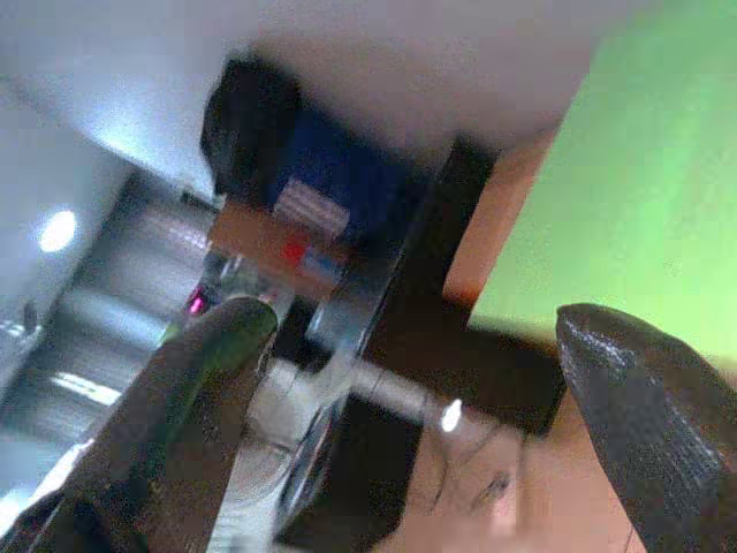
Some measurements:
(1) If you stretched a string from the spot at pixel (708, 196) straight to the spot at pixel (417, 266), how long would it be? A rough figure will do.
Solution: Measured in 3D, the distance from the spot at pixel (708, 196) to the spot at pixel (417, 266) is 0.57 metres.
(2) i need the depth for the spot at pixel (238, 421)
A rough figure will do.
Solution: The depth of the spot at pixel (238, 421) is 0.08 metres.
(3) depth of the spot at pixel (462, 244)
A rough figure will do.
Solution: The spot at pixel (462, 244) lies at roughly 0.95 metres from the camera.
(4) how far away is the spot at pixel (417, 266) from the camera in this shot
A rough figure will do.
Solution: Along the camera's viewing axis, the spot at pixel (417, 266) is 0.93 metres out.
